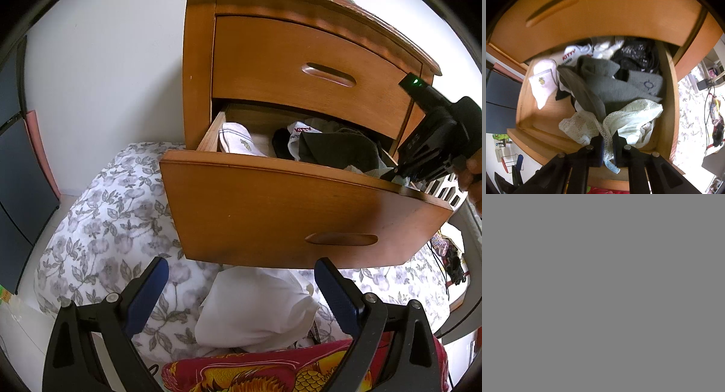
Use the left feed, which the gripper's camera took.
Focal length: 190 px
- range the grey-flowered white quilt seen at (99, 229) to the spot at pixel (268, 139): 47.0 centimeters
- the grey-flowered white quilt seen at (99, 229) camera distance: 37.5 centimeters
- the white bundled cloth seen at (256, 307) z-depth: 25.2 centimeters
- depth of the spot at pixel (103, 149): 76.1 centimeters
